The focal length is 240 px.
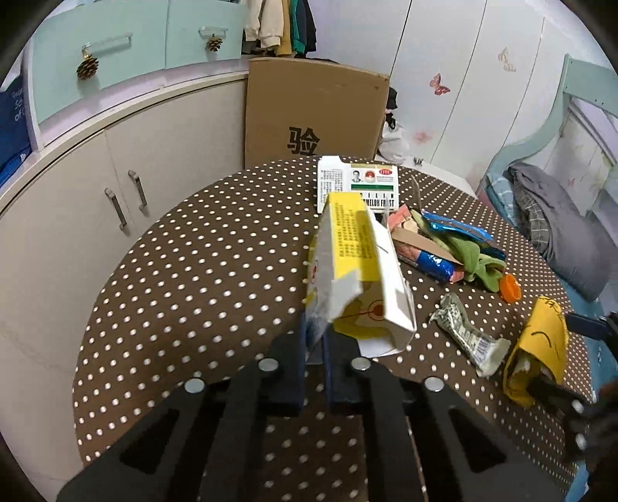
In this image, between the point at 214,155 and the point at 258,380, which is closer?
the point at 258,380

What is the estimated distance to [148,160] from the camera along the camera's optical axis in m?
0.407

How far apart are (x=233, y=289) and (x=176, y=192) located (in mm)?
539

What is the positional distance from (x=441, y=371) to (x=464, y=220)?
8.48 inches

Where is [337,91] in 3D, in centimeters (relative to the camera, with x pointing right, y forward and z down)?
(7.7, 56.2, -48.2)

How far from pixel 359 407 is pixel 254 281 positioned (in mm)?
115

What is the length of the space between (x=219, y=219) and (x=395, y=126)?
47.16 inches

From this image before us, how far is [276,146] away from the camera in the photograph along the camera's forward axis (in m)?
0.748

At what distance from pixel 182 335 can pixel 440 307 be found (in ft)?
0.604

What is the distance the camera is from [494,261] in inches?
6.86

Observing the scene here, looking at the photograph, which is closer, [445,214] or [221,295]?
[221,295]

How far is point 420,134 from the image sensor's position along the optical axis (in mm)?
1161

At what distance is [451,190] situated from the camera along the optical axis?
314mm

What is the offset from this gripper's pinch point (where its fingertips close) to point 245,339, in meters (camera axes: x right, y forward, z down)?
(-0.038, 0.001, 0.013)

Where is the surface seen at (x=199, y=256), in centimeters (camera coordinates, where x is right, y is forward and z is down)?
(-8.4, 16.6, -0.1)

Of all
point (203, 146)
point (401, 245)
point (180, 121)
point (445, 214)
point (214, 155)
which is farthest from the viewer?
point (214, 155)

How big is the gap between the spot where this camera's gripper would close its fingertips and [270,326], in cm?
2.7

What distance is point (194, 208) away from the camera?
0.202 metres

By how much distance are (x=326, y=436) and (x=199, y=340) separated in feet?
0.298

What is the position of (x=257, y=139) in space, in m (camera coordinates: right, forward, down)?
(-0.185, 0.743, -0.416)

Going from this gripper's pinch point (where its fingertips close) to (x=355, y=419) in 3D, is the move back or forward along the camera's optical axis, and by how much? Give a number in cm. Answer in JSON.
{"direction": "back", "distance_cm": 2.4}

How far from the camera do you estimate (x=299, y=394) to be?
0.067 metres

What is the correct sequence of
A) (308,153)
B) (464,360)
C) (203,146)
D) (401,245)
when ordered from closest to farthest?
(464,360) < (401,245) < (203,146) < (308,153)

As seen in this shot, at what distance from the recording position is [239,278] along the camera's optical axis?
0.160m

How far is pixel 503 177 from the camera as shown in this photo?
103.9cm

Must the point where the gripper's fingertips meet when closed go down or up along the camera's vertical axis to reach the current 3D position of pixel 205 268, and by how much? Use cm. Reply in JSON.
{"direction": "up", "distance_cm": 2.8}

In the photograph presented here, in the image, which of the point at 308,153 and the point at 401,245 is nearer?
the point at 401,245
